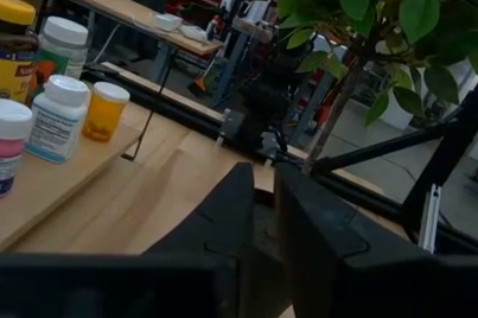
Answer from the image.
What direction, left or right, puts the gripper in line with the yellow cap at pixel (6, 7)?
left

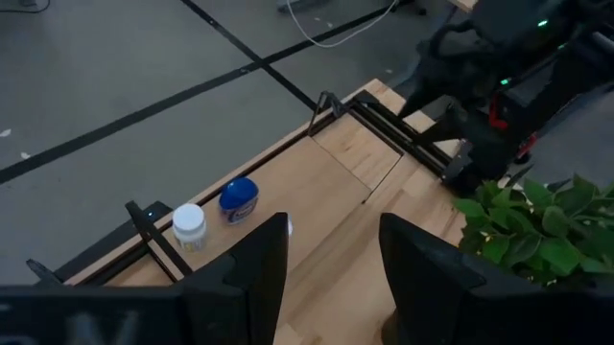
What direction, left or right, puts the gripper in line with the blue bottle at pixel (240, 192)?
left

